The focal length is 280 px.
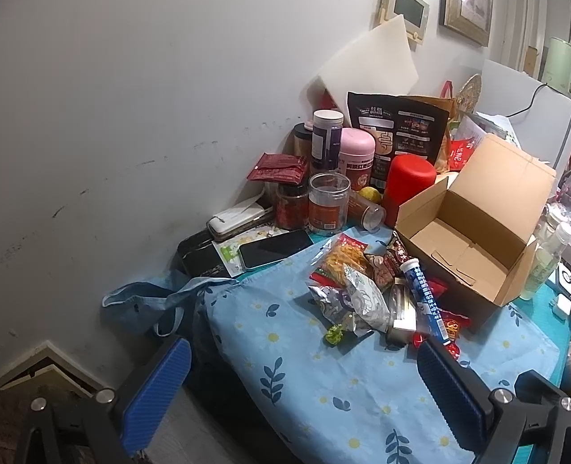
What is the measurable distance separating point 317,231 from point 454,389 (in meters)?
0.51

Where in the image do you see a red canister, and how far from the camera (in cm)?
[407, 183], 50.1 cm

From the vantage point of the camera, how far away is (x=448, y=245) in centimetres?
53.7

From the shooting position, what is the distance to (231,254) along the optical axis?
1.783ft

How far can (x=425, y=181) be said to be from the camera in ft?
1.60

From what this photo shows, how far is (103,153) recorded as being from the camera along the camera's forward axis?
0.40 m

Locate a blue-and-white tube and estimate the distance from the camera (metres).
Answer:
(425, 296), 0.368 metres

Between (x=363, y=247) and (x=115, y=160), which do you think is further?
(x=363, y=247)

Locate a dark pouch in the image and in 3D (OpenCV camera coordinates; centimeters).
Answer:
[396, 125], at (25.6, -25.8, 57.9)

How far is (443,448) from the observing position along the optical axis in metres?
0.23

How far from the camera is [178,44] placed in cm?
36.6

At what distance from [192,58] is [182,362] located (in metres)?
0.49

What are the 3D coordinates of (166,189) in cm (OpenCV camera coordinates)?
(-23.9, -8.8, 51.3)

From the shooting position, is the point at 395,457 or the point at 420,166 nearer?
the point at 395,457

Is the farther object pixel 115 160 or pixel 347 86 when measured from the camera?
pixel 347 86

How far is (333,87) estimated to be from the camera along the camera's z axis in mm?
568

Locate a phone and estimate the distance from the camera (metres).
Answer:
(275,246), 0.545 metres

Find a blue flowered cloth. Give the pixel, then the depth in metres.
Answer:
[346, 402], 0.314 metres

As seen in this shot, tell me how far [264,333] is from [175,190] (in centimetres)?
33.5

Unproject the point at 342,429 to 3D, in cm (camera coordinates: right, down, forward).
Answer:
(7.1, 25.4, 28.2)

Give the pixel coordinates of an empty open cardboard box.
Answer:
(471,240)

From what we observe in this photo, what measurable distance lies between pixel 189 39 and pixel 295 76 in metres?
0.25

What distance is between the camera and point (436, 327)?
13.46 inches
